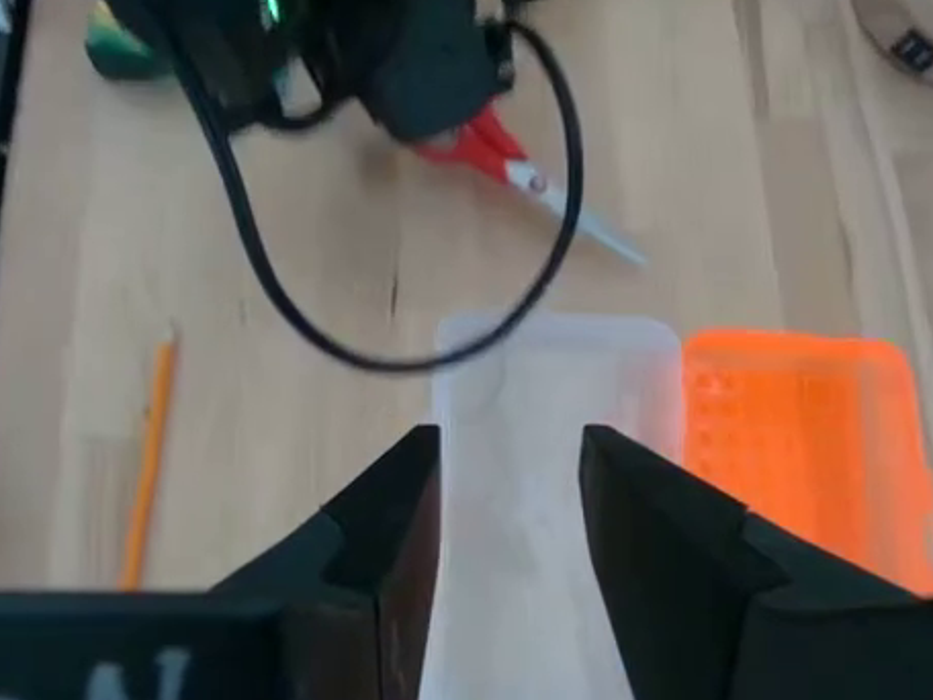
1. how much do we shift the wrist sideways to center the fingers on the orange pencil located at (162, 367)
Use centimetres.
Left by 17.4cm.
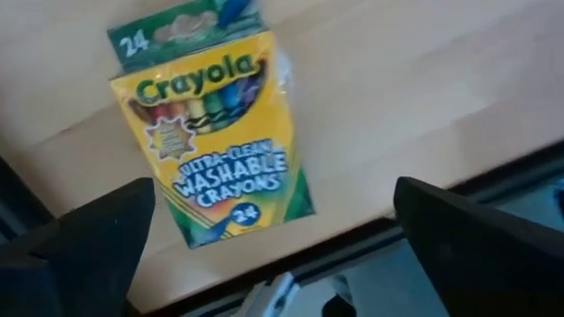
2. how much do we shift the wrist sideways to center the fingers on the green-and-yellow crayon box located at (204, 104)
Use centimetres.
Left by 2.6cm.
